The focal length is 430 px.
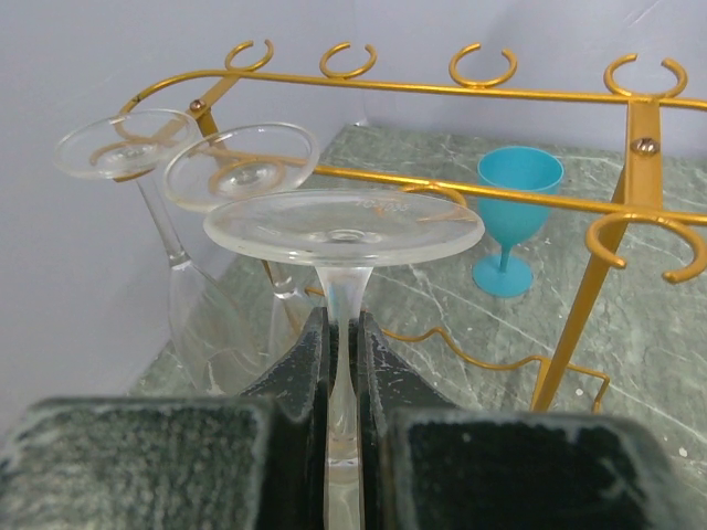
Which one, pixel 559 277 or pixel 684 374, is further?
pixel 559 277

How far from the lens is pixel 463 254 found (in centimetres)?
60.2

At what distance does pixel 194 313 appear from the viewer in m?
0.28

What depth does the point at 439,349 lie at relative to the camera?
501 millimetres

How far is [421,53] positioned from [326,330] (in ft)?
2.63

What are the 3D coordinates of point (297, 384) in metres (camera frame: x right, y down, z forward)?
(-0.010, 0.022, 0.080)

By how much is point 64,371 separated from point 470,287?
470mm

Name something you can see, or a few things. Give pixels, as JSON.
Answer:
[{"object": "wine glass", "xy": [344, 225]}, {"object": "gold wire rack", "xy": [619, 210]}]

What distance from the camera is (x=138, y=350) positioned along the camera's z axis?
20.66 inches

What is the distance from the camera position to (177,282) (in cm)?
26.8

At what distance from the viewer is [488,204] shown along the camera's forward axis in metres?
0.47

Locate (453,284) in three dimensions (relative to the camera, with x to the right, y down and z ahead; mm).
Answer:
(132, 22, 567)

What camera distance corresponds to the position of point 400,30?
0.78m

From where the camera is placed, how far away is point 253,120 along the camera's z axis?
62.5cm

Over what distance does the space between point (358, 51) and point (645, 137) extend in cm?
77.1

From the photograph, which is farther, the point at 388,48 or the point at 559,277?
the point at 388,48

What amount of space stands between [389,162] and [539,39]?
12.25 inches

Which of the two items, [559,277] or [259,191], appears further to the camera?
[559,277]
